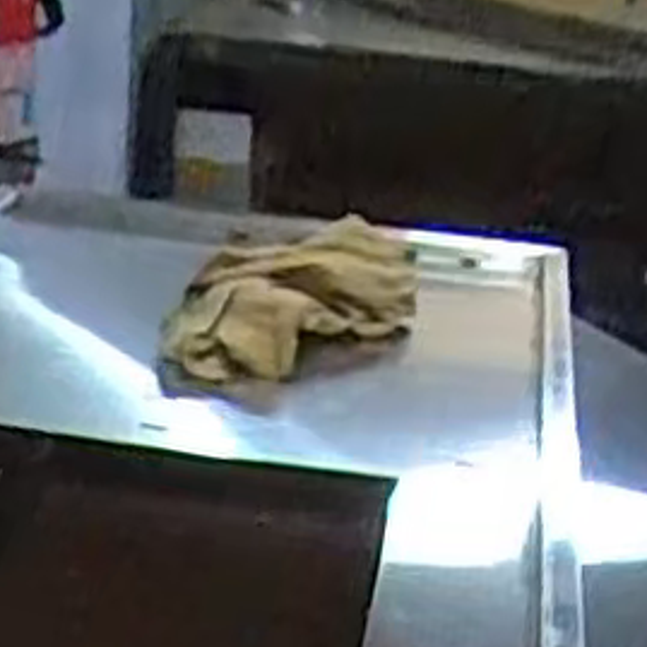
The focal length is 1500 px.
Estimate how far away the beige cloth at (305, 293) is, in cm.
104.2
